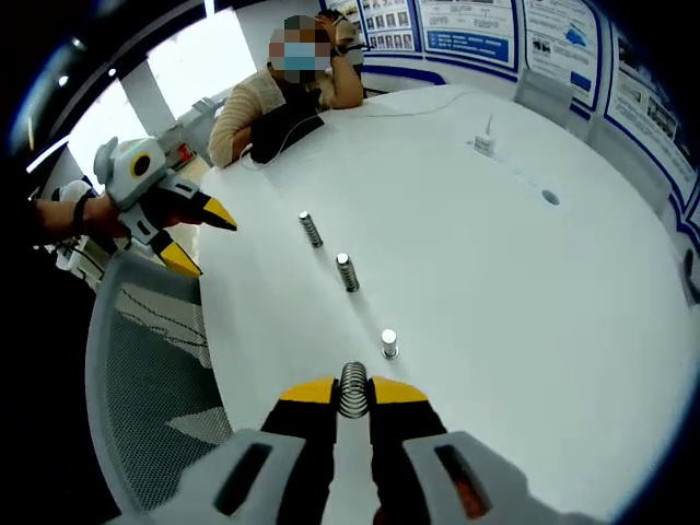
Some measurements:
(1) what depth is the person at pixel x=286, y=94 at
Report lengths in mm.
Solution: 552
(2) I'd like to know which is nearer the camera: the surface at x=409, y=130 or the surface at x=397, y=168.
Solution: surface at x=397, y=168
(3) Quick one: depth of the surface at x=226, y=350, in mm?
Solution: 247
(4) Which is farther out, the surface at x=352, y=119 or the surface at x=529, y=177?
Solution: surface at x=352, y=119
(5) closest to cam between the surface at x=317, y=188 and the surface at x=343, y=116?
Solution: surface at x=317, y=188
